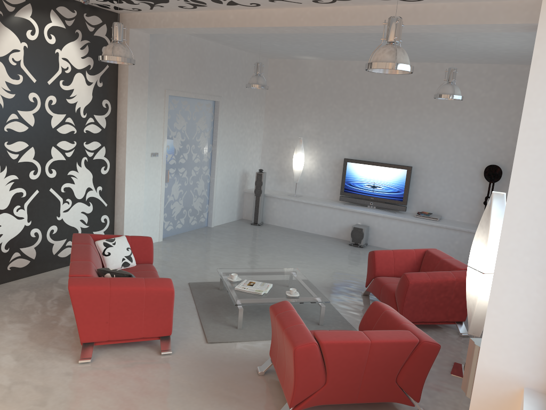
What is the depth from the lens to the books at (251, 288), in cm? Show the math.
Opposite edges: (237, 285), (269, 290)
Physical size across the line of sight: about 37.7 cm
Size in the image = sqrt((269 - 237)^2 + (290 - 285)^2) = 32 px
Focal length: about 470 px
Depth = focal length * physical size / size in the image = 470 * 37.7 / 32 = 553.7 cm
